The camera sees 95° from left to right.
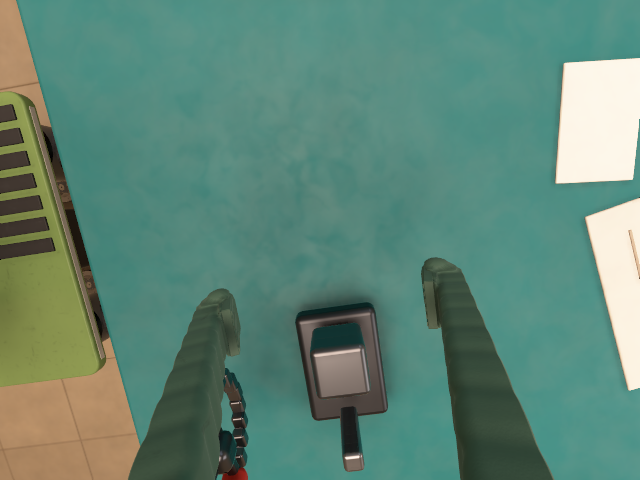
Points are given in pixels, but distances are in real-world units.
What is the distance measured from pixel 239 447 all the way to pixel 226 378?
0.245 ft

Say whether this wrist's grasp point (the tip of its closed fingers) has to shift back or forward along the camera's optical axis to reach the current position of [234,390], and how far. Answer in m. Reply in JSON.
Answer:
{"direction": "forward", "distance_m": 0.055}

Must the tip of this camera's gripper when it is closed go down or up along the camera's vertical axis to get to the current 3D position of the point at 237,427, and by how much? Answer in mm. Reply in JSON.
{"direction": "down", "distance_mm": 143}

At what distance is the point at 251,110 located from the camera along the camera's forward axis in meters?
0.31

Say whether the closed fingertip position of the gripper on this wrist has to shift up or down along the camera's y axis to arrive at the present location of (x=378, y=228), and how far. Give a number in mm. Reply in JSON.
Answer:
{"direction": "up", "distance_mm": 58}

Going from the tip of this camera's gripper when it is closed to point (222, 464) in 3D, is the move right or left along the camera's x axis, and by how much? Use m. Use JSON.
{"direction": "left", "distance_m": 0.083}

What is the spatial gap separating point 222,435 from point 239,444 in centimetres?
6.1

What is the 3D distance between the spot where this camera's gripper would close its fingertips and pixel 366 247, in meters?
0.12

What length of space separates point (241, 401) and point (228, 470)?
0.06 metres

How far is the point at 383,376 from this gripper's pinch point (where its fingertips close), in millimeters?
161

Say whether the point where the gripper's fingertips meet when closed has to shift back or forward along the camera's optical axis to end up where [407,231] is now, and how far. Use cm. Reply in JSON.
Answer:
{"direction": "forward", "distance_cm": 10.0}

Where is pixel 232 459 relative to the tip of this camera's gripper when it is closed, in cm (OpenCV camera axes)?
(-7.8, 13.3, 1.0)

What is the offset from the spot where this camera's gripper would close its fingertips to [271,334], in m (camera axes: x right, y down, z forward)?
(-0.065, 0.068, 0.123)

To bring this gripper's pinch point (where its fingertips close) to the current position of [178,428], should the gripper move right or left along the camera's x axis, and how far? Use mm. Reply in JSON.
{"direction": "left", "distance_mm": 51}

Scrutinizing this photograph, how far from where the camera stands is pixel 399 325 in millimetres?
346

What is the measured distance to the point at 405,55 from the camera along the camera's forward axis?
30.1 cm

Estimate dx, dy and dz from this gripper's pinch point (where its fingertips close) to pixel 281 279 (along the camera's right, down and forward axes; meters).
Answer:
(-0.051, 0.001, 0.112)

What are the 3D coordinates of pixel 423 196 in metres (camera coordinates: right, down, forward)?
(0.113, -0.048, 0.323)

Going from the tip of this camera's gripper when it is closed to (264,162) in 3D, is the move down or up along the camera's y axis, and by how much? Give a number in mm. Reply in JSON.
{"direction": "up", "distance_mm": 130}

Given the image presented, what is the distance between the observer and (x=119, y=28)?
305mm
